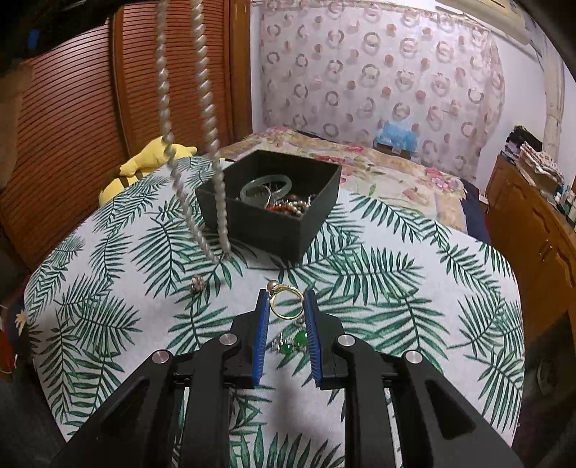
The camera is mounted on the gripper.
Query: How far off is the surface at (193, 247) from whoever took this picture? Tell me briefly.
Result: The surface at (193, 247) sits 240 millimeters from the camera.
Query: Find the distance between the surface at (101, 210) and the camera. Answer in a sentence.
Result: The distance between the camera and the surface at (101, 210) comes out to 304 millimeters.
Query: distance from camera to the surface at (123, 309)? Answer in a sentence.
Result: The picture puts the surface at (123, 309) at a depth of 177 millimeters.
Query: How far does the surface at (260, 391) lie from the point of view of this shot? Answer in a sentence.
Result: From the viewpoint of this photo, the surface at (260, 391) is 134 millimeters away.
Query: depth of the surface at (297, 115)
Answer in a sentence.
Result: Looking through the camera, the surface at (297, 115) is about 1930 millimeters away.
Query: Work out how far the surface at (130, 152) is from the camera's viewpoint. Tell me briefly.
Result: The depth at the surface at (130, 152) is 745 millimeters.
